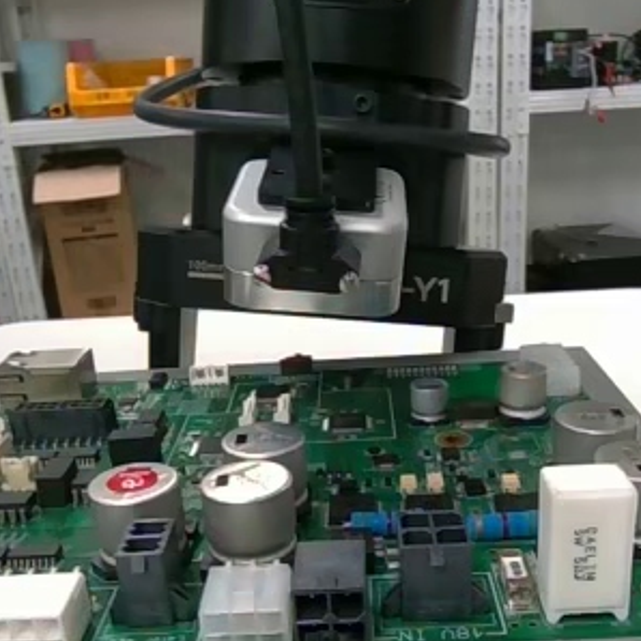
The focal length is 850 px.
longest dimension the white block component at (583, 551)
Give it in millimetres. The longest side of the white block component at (583, 551) is approximately 25 mm.
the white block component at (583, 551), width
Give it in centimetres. The white block component at (583, 551) has a width of 1.5 cm.
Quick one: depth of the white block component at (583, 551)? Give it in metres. In this image, the depth of the white block component at (583, 551) is roughly 0.140 m.
